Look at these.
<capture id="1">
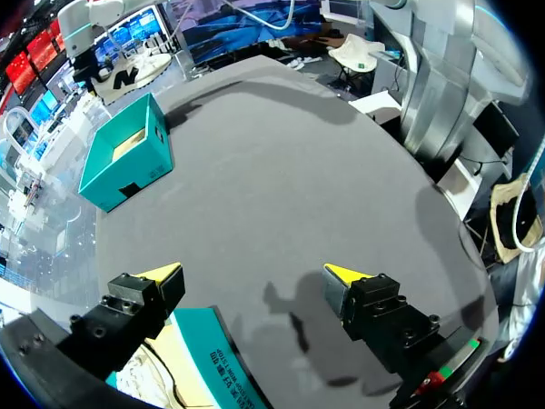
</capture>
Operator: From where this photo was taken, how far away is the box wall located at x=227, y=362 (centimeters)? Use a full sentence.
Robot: The distance from the camera to the box wall located at x=227, y=362 is 23.5 centimetres.
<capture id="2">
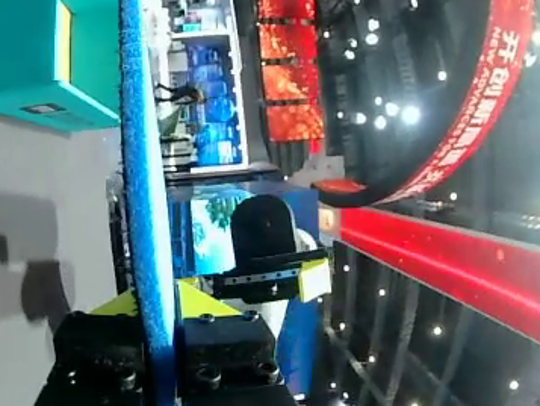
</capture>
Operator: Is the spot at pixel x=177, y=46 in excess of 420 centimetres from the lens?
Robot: Yes.
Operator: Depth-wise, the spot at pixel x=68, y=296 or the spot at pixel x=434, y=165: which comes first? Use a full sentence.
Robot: Of the spot at pixel x=68, y=296 and the spot at pixel x=434, y=165, nearest the camera position is the spot at pixel x=68, y=296.
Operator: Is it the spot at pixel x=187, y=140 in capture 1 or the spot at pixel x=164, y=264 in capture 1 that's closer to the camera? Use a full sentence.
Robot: Comparing the spot at pixel x=187, y=140 in capture 1 with the spot at pixel x=164, y=264 in capture 1, the nearer to the camera is the spot at pixel x=164, y=264 in capture 1.
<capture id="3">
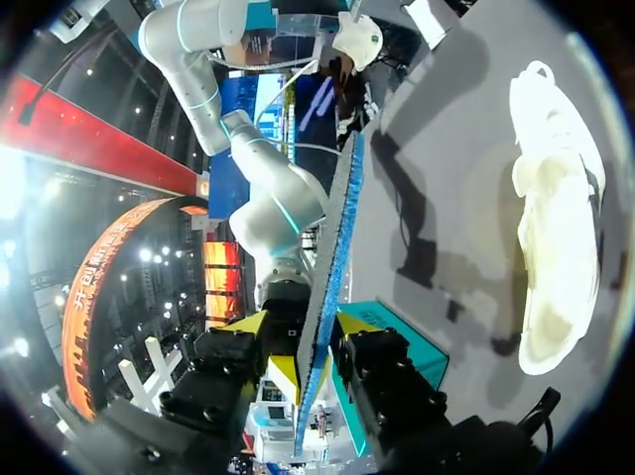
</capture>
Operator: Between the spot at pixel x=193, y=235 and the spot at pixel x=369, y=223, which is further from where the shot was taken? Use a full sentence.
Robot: Depth comparison of the spot at pixel x=369, y=223 and the spot at pixel x=193, y=235: the farther is the spot at pixel x=193, y=235.
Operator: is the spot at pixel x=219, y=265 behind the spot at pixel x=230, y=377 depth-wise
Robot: Yes.
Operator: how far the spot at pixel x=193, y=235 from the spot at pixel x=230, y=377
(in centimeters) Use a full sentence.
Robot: The 3D distance between the spot at pixel x=193, y=235 and the spot at pixel x=230, y=377 comes to 705.9 centimetres.
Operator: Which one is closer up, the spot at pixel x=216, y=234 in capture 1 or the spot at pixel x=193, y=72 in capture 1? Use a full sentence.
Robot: Of the spot at pixel x=216, y=234 in capture 1 and the spot at pixel x=193, y=72 in capture 1, nearest the camera position is the spot at pixel x=216, y=234 in capture 1.
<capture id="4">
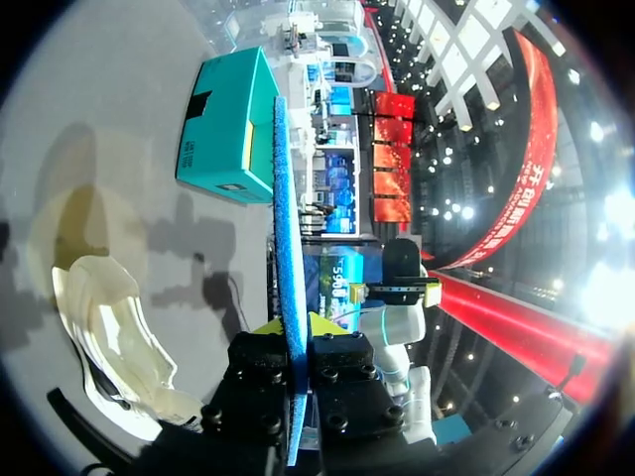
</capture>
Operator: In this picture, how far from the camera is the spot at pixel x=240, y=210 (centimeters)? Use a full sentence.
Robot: The distance from the camera to the spot at pixel x=240, y=210 is 63.3 centimetres.
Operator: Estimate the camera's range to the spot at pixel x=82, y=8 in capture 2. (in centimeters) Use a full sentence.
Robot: In camera coordinates, the spot at pixel x=82, y=8 in capture 2 has a depth of 52.3 centimetres.
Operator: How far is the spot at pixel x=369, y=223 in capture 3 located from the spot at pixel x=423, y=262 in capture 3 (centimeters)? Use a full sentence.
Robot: The real-world distance between the spot at pixel x=369, y=223 in capture 3 and the spot at pixel x=423, y=262 in capture 3 is approximately 33.3 centimetres.
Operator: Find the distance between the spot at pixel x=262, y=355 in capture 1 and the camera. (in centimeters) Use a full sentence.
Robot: The distance from the camera to the spot at pixel x=262, y=355 in capture 1 is 27.4 centimetres.
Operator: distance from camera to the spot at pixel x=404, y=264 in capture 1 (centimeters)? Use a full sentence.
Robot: The picture puts the spot at pixel x=404, y=264 in capture 1 at a depth of 31.6 centimetres.
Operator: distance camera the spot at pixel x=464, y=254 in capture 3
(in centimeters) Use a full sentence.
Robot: From the look of it, the spot at pixel x=464, y=254 in capture 3 is 27.8 centimetres from the camera.
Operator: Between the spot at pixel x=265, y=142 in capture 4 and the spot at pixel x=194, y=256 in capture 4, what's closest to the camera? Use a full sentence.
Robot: Depth-wise, of the spot at pixel x=265, y=142 in capture 4 and the spot at pixel x=194, y=256 in capture 4, the nearer is the spot at pixel x=194, y=256 in capture 4.
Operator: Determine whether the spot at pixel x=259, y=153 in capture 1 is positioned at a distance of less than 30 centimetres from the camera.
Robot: No.
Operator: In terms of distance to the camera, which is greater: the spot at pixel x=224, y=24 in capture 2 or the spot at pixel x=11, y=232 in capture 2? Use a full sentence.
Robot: Comparing how far the spot at pixel x=224, y=24 in capture 2 and the spot at pixel x=11, y=232 in capture 2 are from the camera, the farther is the spot at pixel x=224, y=24 in capture 2.
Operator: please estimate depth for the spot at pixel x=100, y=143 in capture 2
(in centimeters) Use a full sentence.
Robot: Looking through the camera, the spot at pixel x=100, y=143 in capture 2 is about 80.4 centimetres away.
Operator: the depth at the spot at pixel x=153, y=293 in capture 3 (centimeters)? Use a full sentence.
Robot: The z-distance from the camera to the spot at pixel x=153, y=293 in capture 3 is 416.7 centimetres.
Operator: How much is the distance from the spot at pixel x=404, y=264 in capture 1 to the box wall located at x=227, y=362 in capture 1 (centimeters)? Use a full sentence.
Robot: Measured in 3D, the distance from the spot at pixel x=404, y=264 in capture 1 to the box wall located at x=227, y=362 in capture 1 is 38.2 centimetres.
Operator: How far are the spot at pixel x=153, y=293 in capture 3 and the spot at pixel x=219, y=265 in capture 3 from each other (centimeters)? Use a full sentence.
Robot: The estimated distance from the spot at pixel x=219, y=265 in capture 3 to the spot at pixel x=153, y=293 in capture 3 is 236.5 centimetres.
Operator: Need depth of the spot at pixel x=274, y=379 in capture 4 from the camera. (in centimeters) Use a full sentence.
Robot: The spot at pixel x=274, y=379 in capture 4 sits 6.2 centimetres from the camera.
